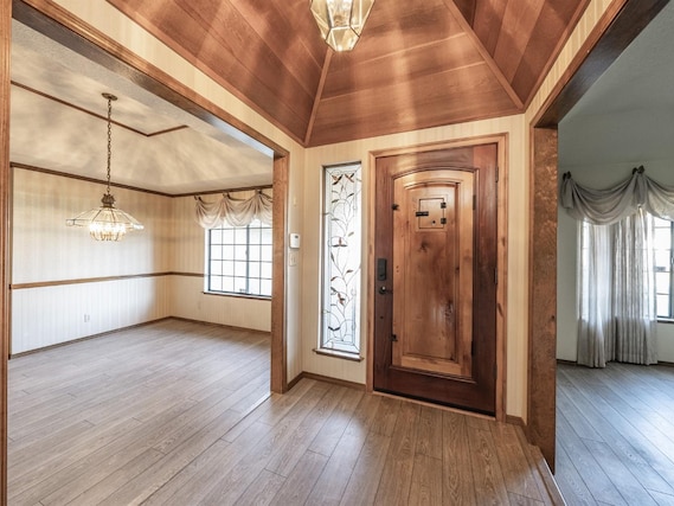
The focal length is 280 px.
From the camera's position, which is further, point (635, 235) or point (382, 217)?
point (635, 235)

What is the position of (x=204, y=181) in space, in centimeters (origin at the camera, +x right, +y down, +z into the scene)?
(-211, -113, 455)

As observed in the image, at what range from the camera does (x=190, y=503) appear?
1.49m

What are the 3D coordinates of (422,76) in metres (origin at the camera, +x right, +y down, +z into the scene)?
(0.66, -1.36, 2.20)

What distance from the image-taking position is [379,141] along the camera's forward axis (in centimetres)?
261

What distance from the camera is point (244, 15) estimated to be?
173 cm

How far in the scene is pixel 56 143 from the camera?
11.3 feet

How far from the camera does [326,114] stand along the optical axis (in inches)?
105

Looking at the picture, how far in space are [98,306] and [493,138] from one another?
5698mm

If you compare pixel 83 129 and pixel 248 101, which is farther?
pixel 83 129

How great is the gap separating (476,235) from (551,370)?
1.05 metres

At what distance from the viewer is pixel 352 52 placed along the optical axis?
87.9 inches

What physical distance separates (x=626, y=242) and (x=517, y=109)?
2900 millimetres

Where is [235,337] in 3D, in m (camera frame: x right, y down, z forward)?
(-1.62, 1.34, 4.54)

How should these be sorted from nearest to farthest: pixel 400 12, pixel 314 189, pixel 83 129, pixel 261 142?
1. pixel 400 12
2. pixel 261 142
3. pixel 314 189
4. pixel 83 129

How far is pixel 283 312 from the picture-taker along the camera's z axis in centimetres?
266

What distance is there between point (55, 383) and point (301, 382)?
247 centimetres

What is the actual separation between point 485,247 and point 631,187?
2.87 meters

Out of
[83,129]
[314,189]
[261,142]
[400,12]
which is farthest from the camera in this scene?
[83,129]

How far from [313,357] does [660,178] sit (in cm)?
477

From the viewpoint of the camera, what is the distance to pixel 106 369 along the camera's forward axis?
127 inches

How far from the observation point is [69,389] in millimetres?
2736
